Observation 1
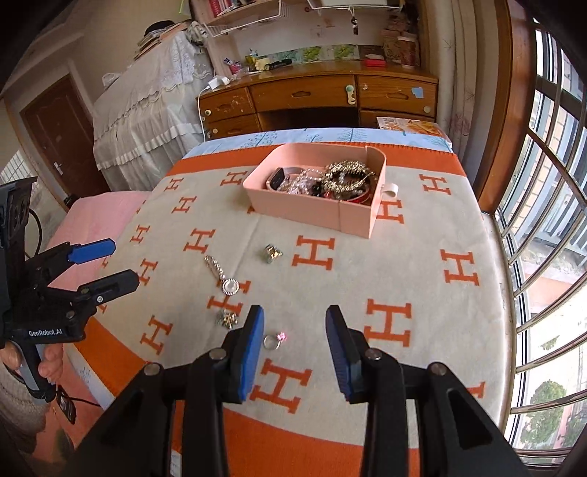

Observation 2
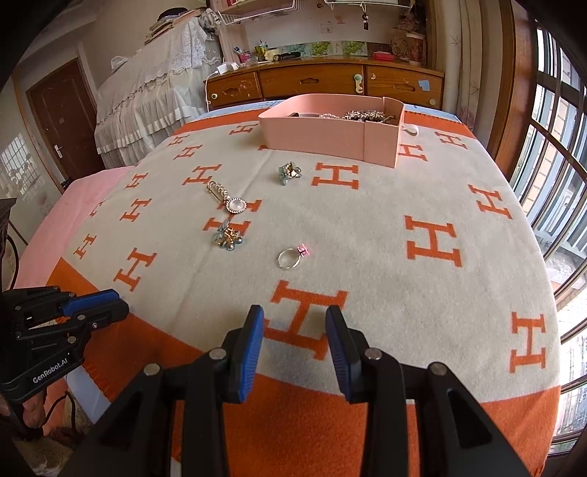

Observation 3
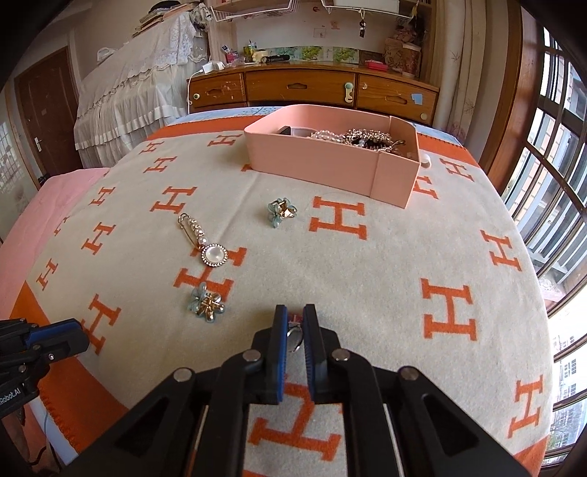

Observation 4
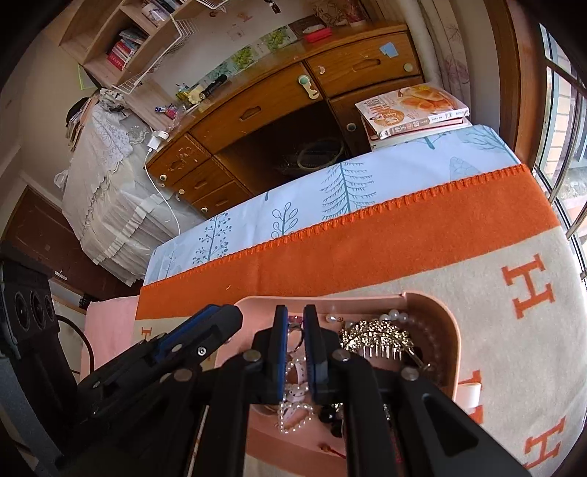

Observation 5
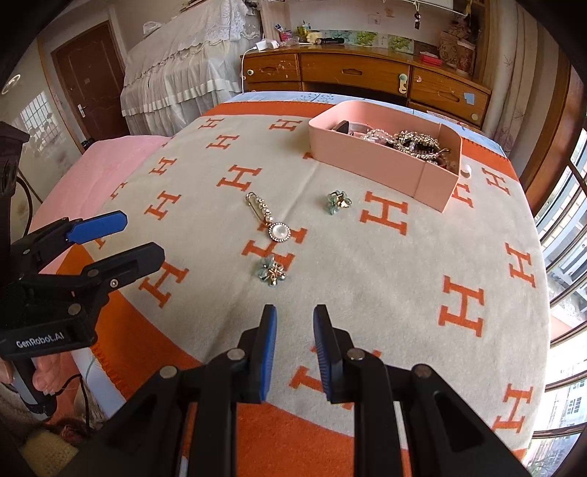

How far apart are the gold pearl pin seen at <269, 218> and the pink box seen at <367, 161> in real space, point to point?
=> 11.8 cm.
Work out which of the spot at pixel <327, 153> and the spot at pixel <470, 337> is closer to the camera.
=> The spot at pixel <470, 337>.
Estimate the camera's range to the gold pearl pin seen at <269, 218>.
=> 20.6 cm.
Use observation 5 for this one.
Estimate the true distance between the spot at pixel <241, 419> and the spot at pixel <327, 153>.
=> 26.8 cm.
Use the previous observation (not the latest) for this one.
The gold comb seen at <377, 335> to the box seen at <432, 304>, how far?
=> 4.3 cm.
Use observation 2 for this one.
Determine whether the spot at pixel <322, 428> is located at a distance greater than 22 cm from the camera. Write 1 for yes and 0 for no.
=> 0
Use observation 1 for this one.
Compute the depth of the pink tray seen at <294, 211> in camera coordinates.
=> 27.6 cm.
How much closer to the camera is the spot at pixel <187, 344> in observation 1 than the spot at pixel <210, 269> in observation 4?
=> 7.6 cm.
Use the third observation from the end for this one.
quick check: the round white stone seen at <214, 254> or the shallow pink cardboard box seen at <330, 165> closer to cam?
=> The round white stone.
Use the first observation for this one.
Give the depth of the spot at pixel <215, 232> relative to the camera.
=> 31.2 cm.
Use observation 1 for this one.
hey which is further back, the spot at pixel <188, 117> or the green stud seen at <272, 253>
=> The spot at pixel <188, 117>.
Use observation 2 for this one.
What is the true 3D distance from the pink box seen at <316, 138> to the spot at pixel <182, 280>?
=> 20.2 cm.
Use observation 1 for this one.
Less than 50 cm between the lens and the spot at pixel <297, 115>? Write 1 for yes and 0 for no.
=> 0
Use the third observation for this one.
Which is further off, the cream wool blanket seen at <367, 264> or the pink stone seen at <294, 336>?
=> The cream wool blanket.
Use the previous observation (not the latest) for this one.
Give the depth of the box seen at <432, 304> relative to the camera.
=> 10.6 cm.
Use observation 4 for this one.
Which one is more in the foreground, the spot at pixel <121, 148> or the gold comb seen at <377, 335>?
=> The gold comb seen at <377, 335>.
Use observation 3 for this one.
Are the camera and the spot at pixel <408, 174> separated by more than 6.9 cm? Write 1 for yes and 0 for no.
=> 1
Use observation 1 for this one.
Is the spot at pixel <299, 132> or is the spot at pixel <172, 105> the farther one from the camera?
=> The spot at pixel <172, 105>.
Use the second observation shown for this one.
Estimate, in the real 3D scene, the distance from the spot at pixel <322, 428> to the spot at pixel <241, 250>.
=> 13.6 cm.
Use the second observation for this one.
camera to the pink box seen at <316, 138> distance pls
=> 23.1 cm.
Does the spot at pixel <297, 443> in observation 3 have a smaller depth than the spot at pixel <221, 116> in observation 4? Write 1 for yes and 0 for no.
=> 1
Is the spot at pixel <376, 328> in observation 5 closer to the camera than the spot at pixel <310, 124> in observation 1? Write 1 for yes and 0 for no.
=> 1
